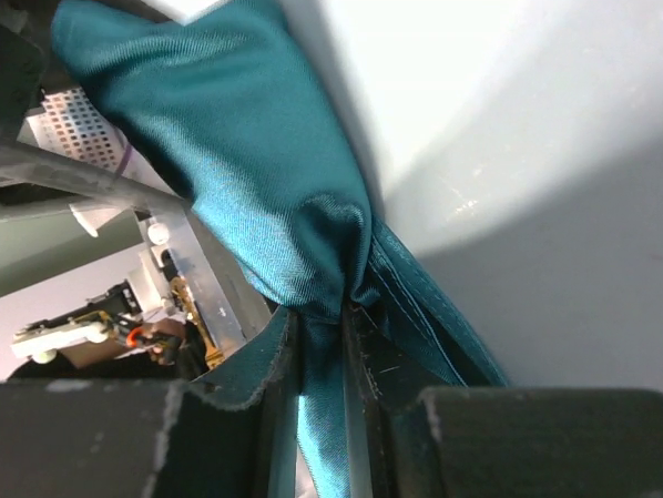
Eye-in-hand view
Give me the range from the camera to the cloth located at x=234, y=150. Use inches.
4.6 in
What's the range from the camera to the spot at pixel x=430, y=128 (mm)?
91 mm
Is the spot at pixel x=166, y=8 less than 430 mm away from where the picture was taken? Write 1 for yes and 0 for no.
1
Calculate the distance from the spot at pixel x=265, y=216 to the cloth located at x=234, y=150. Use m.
0.020 m
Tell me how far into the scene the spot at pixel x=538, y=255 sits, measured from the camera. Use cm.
8.0 cm
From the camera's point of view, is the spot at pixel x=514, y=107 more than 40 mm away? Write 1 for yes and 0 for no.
1
